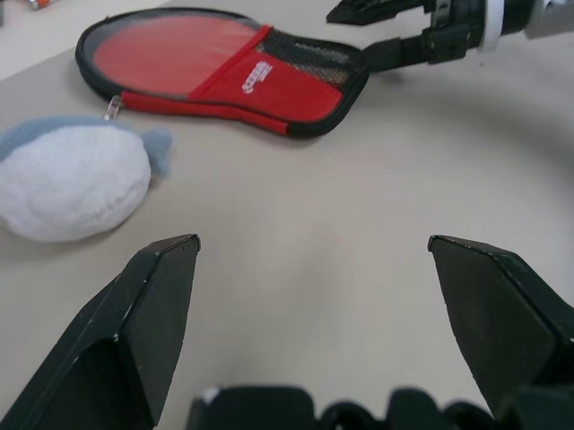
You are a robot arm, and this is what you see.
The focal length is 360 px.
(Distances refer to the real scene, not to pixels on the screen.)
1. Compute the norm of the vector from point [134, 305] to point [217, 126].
22.8 cm
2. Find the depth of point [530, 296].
6.4 cm
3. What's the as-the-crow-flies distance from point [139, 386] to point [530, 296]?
7.3 cm
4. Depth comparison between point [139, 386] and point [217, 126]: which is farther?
point [217, 126]
